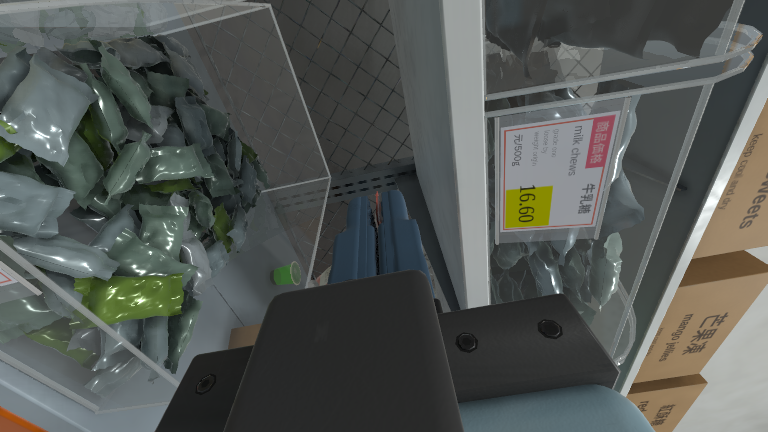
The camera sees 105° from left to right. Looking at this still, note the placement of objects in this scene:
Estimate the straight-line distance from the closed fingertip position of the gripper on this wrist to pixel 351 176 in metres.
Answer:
0.45

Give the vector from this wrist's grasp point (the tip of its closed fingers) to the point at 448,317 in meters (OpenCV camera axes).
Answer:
(0.018, 0.024, -0.088)

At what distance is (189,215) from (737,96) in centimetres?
58.8

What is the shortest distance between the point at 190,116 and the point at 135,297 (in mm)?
181

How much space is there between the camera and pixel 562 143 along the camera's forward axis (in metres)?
0.16

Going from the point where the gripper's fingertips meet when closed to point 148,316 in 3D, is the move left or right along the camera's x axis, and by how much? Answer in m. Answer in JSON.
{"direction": "left", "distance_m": 0.169}

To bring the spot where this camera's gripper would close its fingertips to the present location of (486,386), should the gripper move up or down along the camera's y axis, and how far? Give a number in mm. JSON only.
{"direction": "down", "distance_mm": 33}

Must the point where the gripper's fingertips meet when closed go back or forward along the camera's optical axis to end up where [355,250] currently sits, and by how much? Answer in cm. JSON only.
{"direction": "back", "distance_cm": 4.4}

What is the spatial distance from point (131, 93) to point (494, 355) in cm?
29.8

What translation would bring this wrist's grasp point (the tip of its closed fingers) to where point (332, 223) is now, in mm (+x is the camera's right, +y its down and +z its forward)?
(-153, 23, 731)

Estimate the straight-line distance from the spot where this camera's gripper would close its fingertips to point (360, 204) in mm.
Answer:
18

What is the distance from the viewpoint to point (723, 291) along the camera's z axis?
1.600 ft

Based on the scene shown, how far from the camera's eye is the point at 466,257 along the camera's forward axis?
0.671 feet

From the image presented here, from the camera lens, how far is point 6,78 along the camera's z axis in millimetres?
172

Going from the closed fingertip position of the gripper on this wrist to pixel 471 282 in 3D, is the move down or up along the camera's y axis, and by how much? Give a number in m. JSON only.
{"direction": "down", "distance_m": 0.049}

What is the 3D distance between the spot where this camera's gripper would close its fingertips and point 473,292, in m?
0.11

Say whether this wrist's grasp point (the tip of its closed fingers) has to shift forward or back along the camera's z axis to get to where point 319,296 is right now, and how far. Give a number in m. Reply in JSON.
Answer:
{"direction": "back", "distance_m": 0.104}

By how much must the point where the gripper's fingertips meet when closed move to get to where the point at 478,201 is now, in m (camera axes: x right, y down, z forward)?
(0.060, -0.009, 0.022)

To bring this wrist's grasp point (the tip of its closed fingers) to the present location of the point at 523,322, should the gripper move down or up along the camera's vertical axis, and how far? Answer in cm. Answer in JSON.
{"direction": "down", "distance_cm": 2.4}

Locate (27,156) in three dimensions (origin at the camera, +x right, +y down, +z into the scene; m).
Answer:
(-0.220, -0.037, 0.182)
